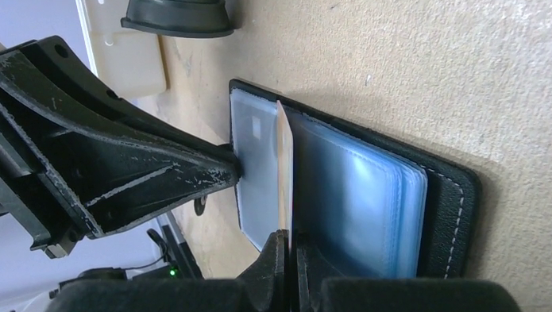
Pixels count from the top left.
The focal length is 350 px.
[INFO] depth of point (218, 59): 0.223 meters.
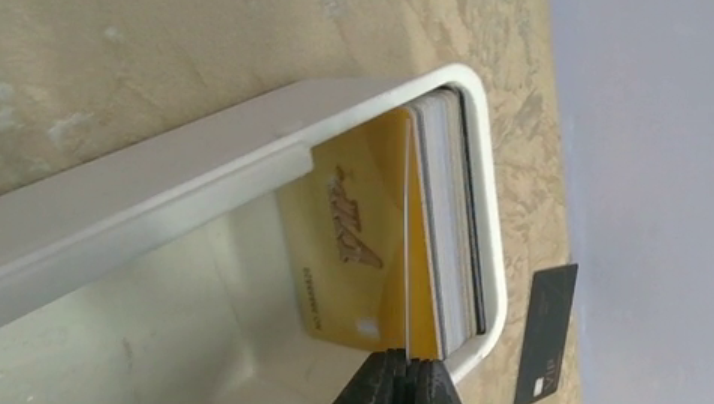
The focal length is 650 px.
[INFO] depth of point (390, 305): 0.202 meters.
